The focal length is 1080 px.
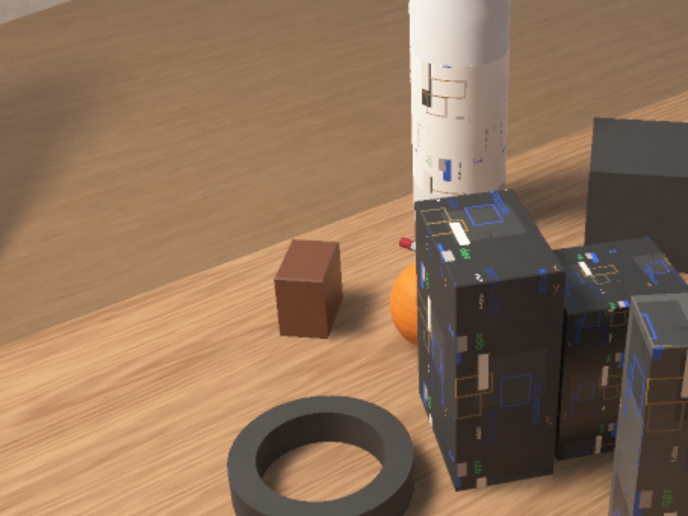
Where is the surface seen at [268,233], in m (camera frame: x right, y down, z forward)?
(-0.162, -0.052, 2.346)

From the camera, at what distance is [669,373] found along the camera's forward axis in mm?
459

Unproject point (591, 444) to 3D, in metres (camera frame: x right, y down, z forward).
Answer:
(0.150, 0.113, 0.645)

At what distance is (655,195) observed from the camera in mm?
784

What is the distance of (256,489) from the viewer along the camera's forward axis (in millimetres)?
611

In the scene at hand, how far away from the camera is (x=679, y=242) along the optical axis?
800 millimetres

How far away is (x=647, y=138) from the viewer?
2.708 ft

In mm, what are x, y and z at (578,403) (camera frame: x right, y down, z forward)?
(138, 85, 625)

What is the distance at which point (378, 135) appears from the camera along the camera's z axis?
8.970 feet

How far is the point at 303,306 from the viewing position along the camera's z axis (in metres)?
0.756

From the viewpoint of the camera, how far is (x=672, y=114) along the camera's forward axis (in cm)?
105.6

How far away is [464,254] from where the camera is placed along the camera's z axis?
57.9cm
